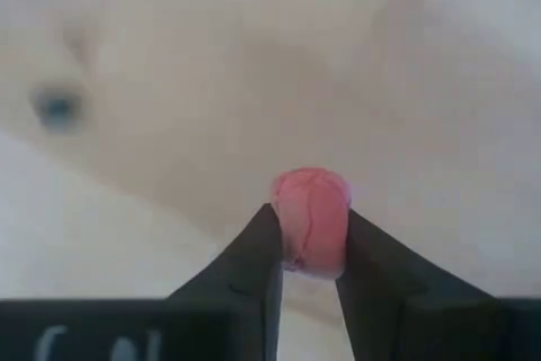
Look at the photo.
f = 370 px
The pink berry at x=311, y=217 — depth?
9.0cm
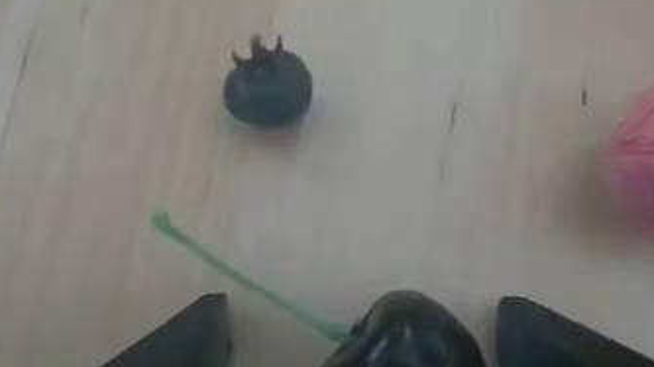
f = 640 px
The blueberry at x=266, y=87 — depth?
10.6cm
